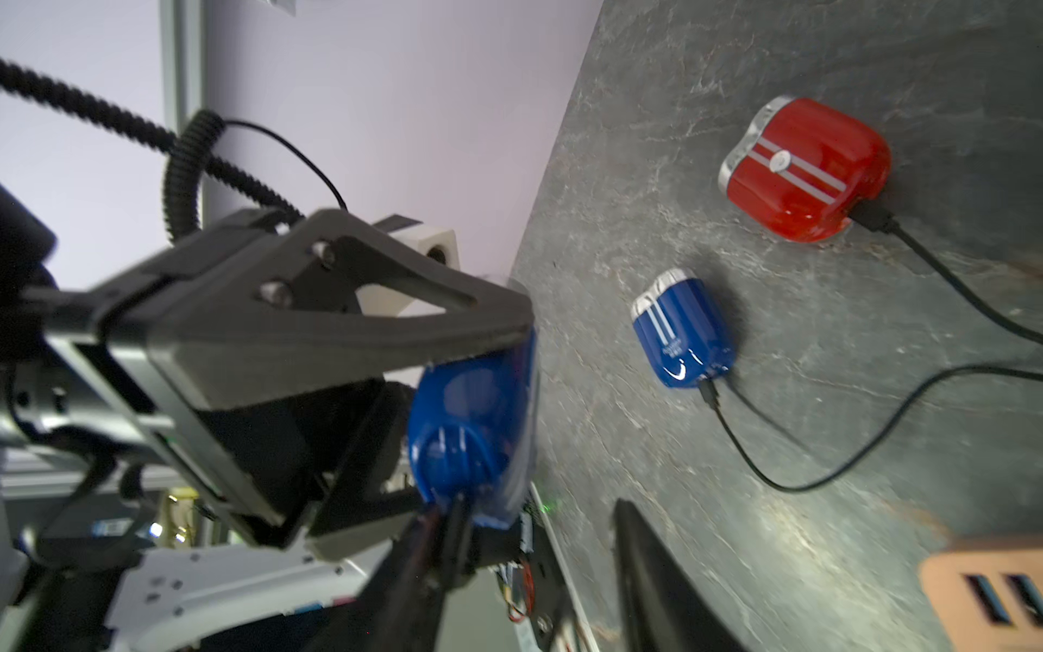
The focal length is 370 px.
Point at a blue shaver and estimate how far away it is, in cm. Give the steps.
Pixel: (675, 313)
Opposite edges: (657, 277), (704, 378)
Size in pixels = sqrt((704 - 657)^2 + (378 - 277)^2) = 111 px
Real size ≈ 6.8 cm
Distance = focal length * real size / size in pixels = 370 * 6.8 / 111 = 22.7 cm
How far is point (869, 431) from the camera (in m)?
0.169
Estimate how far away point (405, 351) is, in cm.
9.1
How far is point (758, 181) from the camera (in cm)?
19.4
